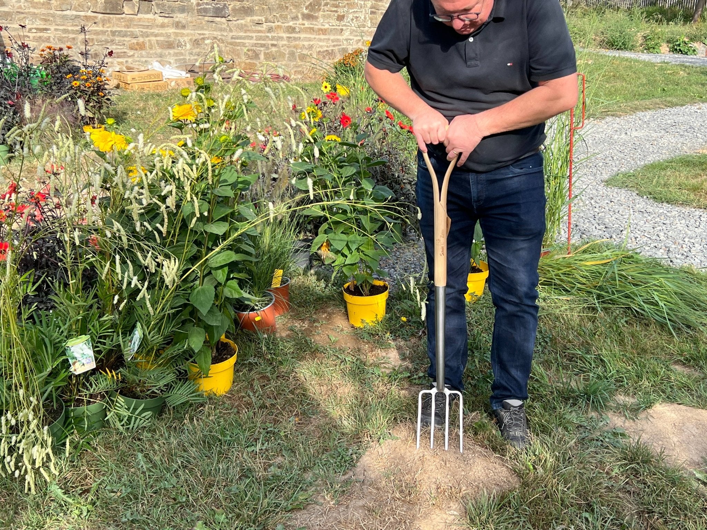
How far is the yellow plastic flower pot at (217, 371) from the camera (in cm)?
273.2
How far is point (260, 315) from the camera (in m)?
3.203
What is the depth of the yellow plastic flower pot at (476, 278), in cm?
358.8
